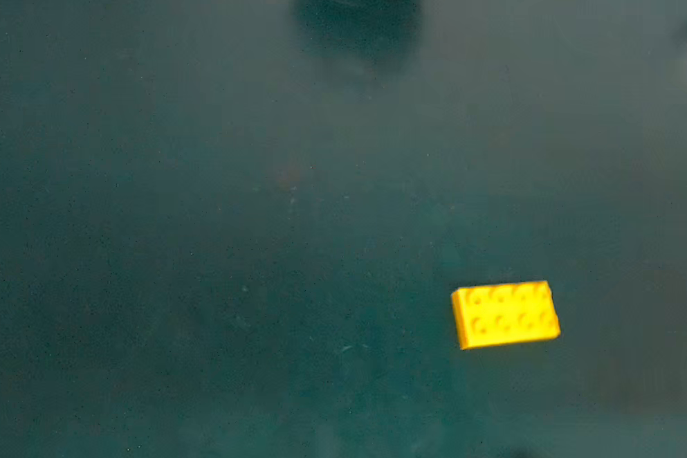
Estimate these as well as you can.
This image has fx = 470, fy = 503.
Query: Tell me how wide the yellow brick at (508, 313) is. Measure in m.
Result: 0.035 m
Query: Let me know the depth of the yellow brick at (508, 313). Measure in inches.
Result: 11.3 in
